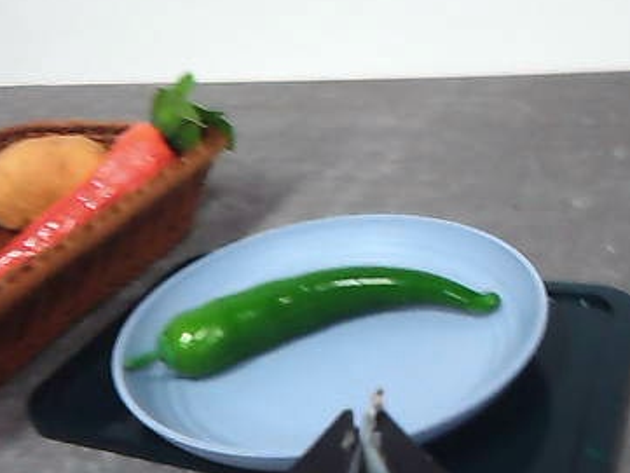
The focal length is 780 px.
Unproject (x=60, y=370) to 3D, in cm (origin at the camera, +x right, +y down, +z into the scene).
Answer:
(-12.8, 6.8, 40.4)

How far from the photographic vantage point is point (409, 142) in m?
0.632

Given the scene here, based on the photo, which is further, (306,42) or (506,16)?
(306,42)

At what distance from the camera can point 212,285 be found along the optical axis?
1.372 ft

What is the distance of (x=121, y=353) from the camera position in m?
0.364

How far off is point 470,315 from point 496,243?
0.124 feet

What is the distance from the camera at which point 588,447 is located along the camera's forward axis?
11.64 inches

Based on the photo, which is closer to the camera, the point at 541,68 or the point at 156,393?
the point at 156,393

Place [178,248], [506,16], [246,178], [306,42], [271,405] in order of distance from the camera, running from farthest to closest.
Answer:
1. [306,42]
2. [506,16]
3. [246,178]
4. [178,248]
5. [271,405]

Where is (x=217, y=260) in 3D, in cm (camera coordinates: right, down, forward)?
(-5.3, 1.3, 43.0)

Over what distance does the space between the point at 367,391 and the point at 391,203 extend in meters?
0.214

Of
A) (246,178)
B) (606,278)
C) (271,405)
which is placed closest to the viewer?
(271,405)

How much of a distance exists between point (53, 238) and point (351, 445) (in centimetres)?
39.5

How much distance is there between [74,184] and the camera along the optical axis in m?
0.508

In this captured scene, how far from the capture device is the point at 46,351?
432 millimetres

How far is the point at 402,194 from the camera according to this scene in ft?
1.787

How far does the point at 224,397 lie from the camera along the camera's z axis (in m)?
0.358

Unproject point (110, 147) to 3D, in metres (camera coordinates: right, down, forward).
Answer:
(-0.138, -0.060, 0.549)

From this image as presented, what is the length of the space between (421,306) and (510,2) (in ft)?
1.367

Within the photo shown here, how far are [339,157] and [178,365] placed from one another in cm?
29.9

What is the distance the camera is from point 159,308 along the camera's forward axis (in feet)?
1.302

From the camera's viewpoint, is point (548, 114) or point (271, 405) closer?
point (271, 405)

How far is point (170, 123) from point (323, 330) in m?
0.187
